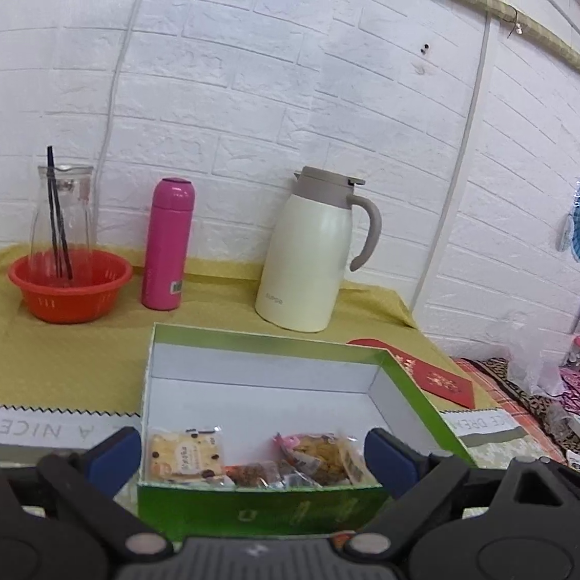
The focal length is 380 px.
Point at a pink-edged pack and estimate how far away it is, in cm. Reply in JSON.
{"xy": [319, 453], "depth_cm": 29.5}
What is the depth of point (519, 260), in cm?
82.3
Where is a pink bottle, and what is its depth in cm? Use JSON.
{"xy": [168, 242], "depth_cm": 52.5}
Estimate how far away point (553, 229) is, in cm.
80.7
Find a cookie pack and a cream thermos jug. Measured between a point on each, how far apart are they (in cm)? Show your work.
Cookie pack: pixel (188, 453), depth ≈ 30.1 cm
Cream thermos jug: pixel (313, 249), depth ≈ 55.8 cm
Gap across the image ≈ 26.6 cm
Depth gap = 55.8 − 30.1 = 25.7 cm
Distance = √(gap across the image² + depth gap²) = √(26.6² + 25.7²) = 37.0 cm
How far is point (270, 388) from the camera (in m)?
0.439
